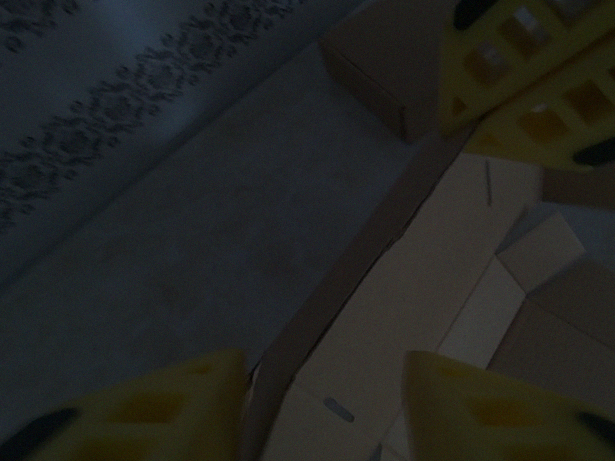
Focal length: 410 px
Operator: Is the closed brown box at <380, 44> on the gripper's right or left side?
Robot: The closed brown box at <380, 44> lies to the gripper's right.
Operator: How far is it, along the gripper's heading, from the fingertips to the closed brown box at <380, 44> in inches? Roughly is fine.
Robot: Along where the gripper points, the separation between its tips and the closed brown box at <380, 44> is 16 in.
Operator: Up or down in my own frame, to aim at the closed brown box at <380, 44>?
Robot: For the jaws to point directly at the closed brown box at <380, 44>, the camera frame direction is up.
